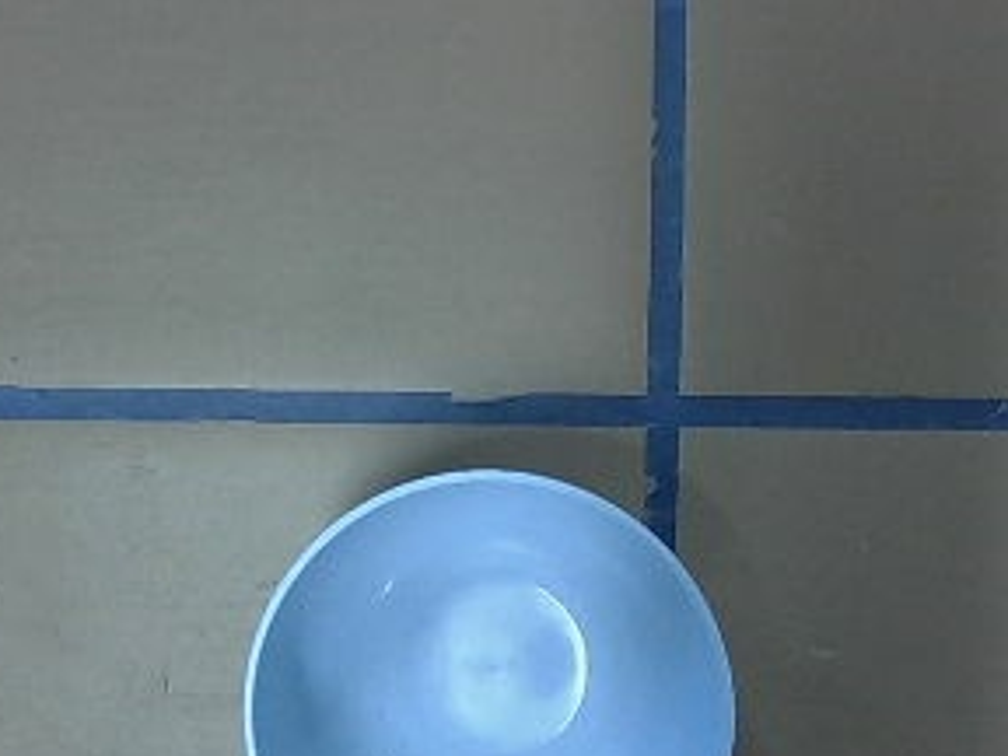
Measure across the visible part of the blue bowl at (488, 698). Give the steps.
Physical span: about 14.0 cm
Edge pixels: (246, 714), (733, 714)
Span in pixels = 733 - 246 = 487 px
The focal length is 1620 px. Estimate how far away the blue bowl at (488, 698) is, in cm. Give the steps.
Depth = focal length * physical span / span in pixels = 1620 * 14.0 / 487 = 46.6 cm
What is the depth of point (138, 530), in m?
0.505
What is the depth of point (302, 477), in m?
0.502
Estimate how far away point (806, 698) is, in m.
0.501
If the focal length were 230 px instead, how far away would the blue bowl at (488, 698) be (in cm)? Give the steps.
Depth = focal length * physical span / span in pixels = 230 * 14.0 / 487 = 6.6 cm
